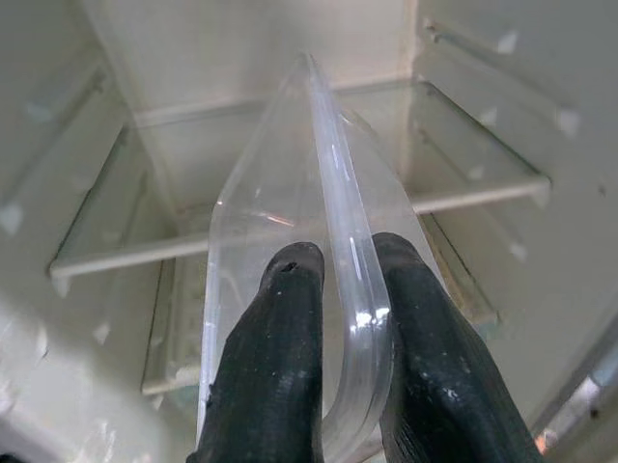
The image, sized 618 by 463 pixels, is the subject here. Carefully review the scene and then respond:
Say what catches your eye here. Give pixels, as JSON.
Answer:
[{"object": "container", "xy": [290, 193]}]

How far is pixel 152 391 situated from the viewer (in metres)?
0.37

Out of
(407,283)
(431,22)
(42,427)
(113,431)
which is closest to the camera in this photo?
(407,283)

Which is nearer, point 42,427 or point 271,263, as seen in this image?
point 271,263

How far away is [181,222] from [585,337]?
46.2 cm

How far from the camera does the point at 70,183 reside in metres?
0.31

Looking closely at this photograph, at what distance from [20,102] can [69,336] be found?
0.531ft

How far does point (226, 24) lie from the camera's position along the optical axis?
0.42m

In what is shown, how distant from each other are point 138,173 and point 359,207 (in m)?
0.42

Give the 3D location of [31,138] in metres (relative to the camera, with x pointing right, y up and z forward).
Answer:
(-0.190, 0.060, 0.269)

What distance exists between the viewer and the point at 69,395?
26.4cm

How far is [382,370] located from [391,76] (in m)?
0.47

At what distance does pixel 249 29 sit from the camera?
425mm

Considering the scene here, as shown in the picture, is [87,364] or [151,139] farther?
[151,139]

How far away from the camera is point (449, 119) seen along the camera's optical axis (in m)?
0.44

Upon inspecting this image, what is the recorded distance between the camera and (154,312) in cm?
42.6

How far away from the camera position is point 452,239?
18.48 inches

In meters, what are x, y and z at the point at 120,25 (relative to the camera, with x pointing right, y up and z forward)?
(-0.192, 0.203, 0.398)
